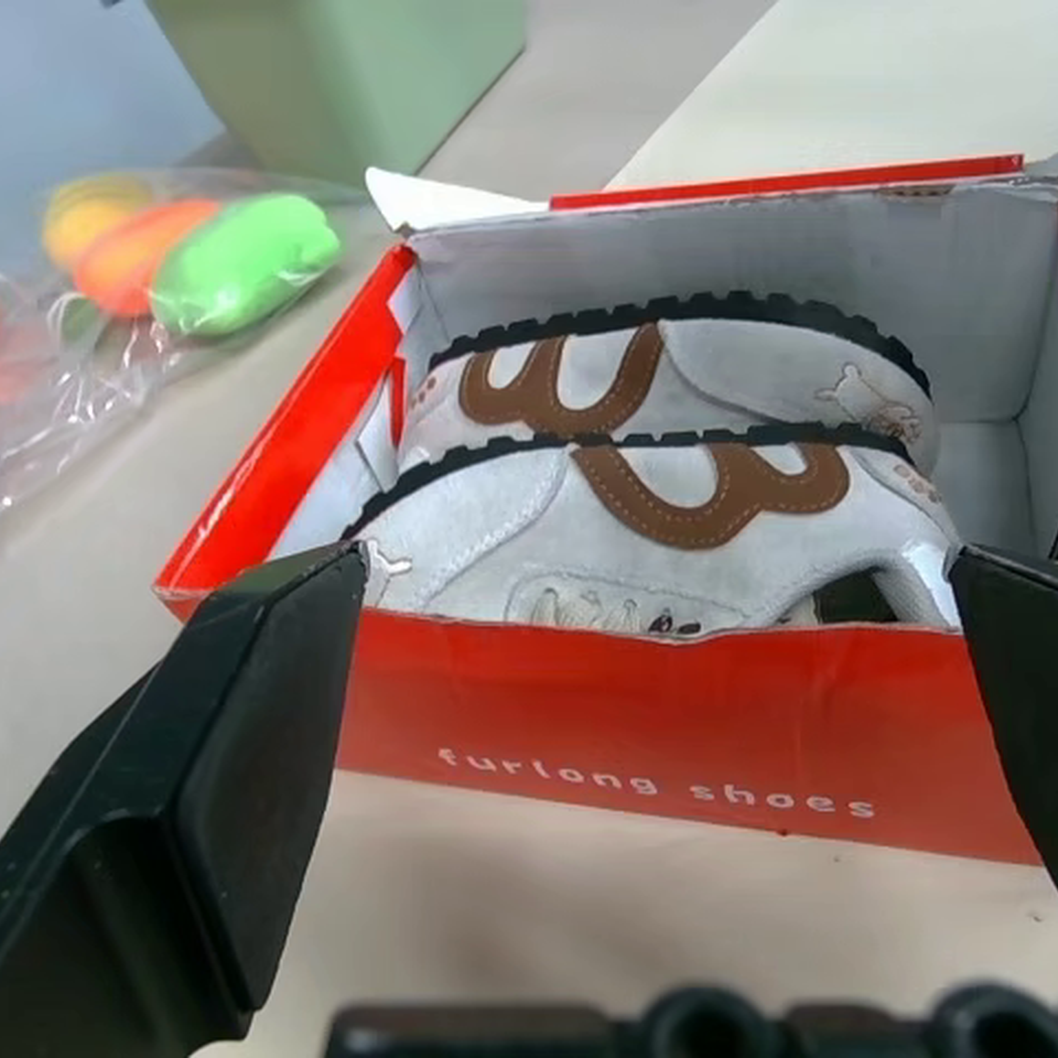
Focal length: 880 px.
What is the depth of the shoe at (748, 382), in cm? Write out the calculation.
True size ~ 13.6 cm
Edge pixels: (424, 380), (927, 384)
Apparent size = sqrt((927 - 424)**2 + (384 - 380)**2) = 503 px
Distance from the camera = focal length * true size / apparent size = 880 * 13.6 / 503 = 23.8 cm
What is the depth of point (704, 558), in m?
0.178
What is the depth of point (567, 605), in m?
0.181
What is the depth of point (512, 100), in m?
0.554
